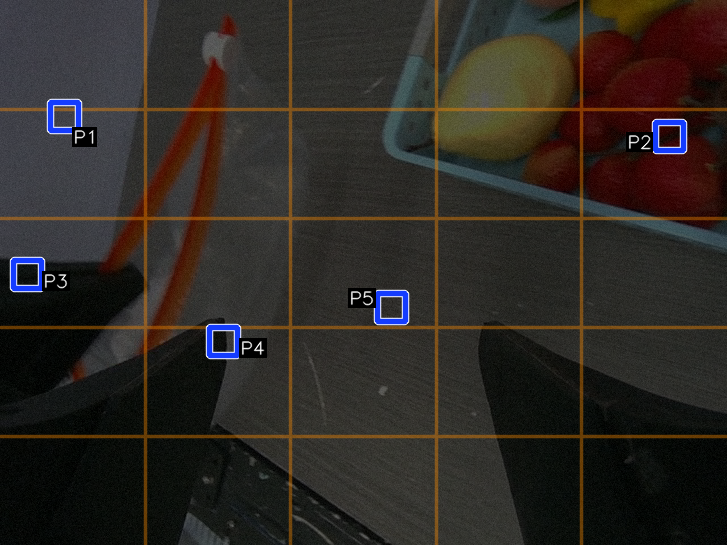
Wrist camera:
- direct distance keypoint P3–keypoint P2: 325 mm
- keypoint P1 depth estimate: 624 mm
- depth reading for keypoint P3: 202 mm
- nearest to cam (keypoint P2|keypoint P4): keypoint P4
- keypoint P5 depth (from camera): 375 mm
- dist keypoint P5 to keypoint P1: 568 mm
